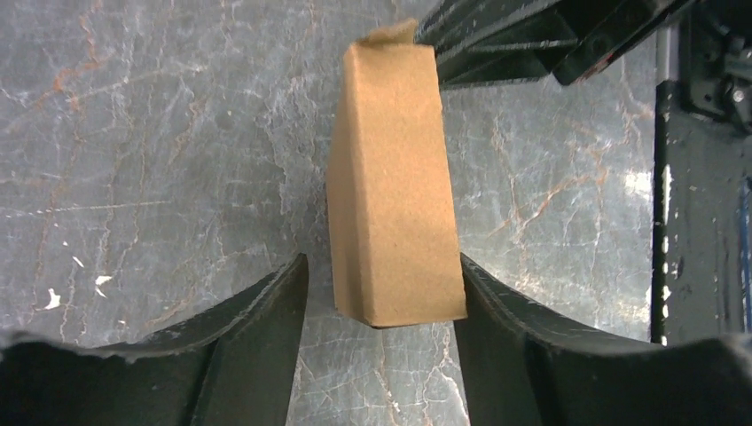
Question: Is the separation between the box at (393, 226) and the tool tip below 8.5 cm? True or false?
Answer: true

